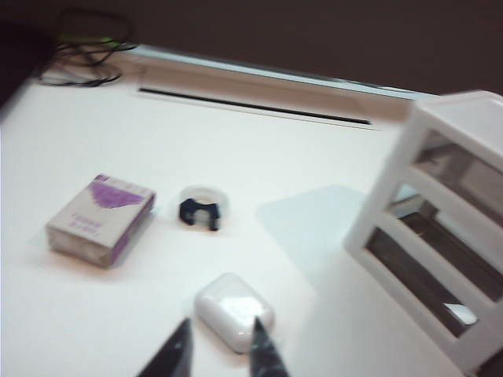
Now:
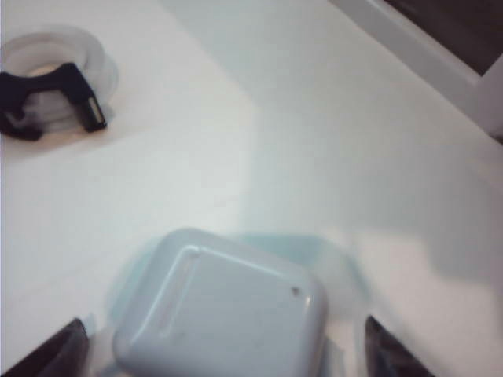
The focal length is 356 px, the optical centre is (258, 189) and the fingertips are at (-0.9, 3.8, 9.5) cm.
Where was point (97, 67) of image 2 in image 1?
[224, 207]
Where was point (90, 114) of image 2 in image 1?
[214, 224]
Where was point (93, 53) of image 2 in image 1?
[224, 201]
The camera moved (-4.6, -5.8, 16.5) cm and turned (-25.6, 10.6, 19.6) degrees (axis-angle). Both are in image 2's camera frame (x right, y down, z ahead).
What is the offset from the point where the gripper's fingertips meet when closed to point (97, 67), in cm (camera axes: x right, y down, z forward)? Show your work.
Match in image 1: (224, 207)
Lens distortion: small
Corrected for the turn = (224, 207) rotated by (25.6, -10.6, -19.6) degrees = (130, 65)
Shift in x = 130 - 97 = 33 px
Pixels from centre = 130 - 258 = -128 px
Depth = (focal length * move right - pixels from centre * move ahead) / shift = (356 * (-4.6) - (-128) * 16.5) / 33 = (-1637.6 - (-2112)) / 33 = 474.4 / 33 = 14.4 cm
Right of the camera = (x - centre x) * depth / focal length = (97 - 258) * 14.4 / 356 = -6.5 cm
Down from the camera = (y - centre y) * depth / focal length = (67 - 189) * 14.4 / 356 = -4.9 cm
Offset = (right, down, depth) - fingertips = (-6.5, -4.9, 14.4) - (-0.9, 3.8, 9.5) = (-5.6, -8.7, 4.9) cm
If I closed now, would that point be between the fingertips? no
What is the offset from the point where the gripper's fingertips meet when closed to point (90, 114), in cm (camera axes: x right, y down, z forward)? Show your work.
Match in image 1: (214, 224)
Lens distortion: small
Corrected for the turn = (214, 224) rotated by (25.6, -10.6, -19.6) degrees = (128, 87)
Shift in x = 128 - 90 = 38 px
Pixels from centre = 128 - 258 = -130 px
Depth = (focal length * move right - pixels from centre * move ahead) / shift = (356 * (-4.6) - (-130) * 16.5) / 38 = (-1637.6 - (-2145)) / 38 = 507.4 / 38 = 13.4 cm
Right of the camera = (x - centre x) * depth / focal length = (90 - 258) * 13.4 / 356 = -6.3 cm
Down from the camera = (y - centre y) * depth / focal length = (114 - 189) * 13.4 / 356 = -2.8 cm
Offset = (right, down, depth) - fingertips = (-6.3, -2.8, 13.4) - (-0.9, 3.8, 9.5) = (-5.4, -6.6, 3.9) cm
If I closed now, would that point be between the fingertips? no
